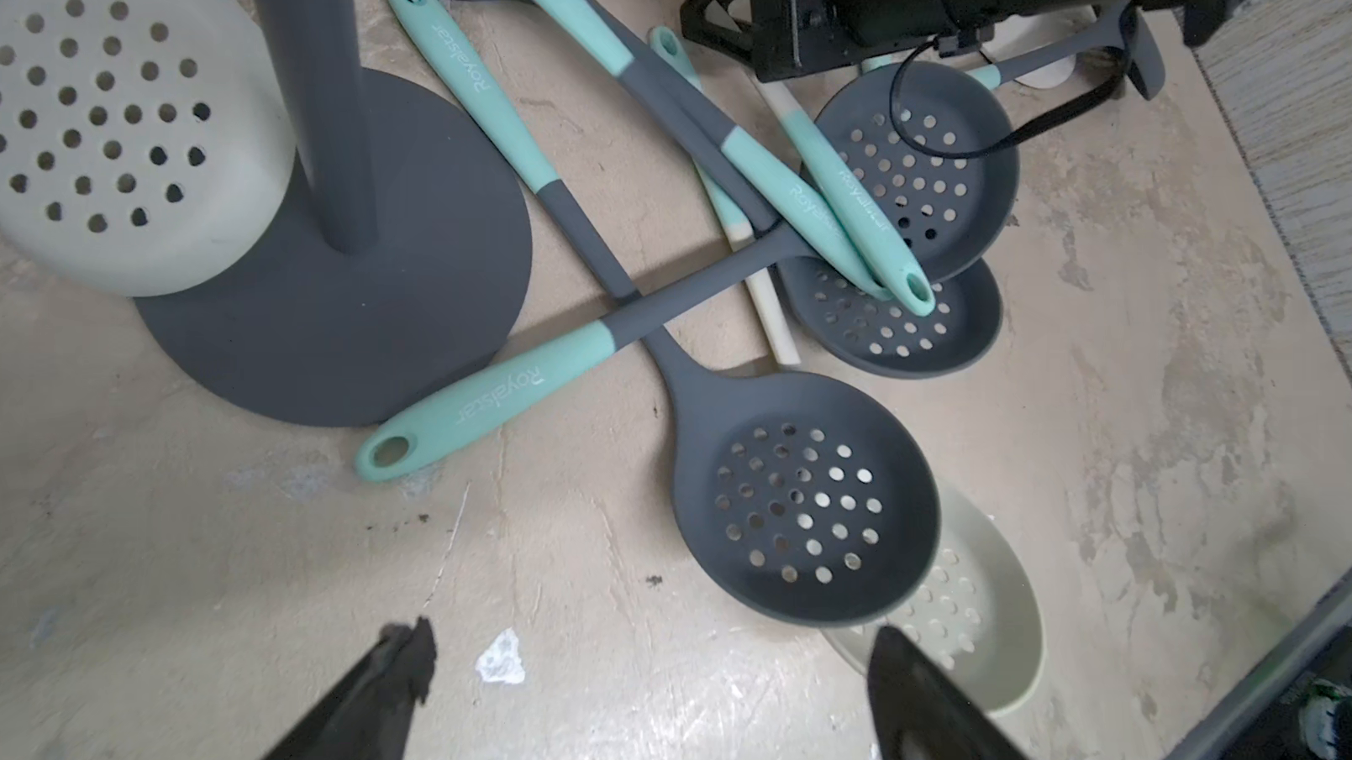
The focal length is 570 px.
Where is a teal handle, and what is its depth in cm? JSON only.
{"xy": [464, 411], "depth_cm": 20.5}
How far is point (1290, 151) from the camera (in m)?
0.528
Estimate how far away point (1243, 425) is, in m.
0.411
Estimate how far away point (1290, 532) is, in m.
0.398
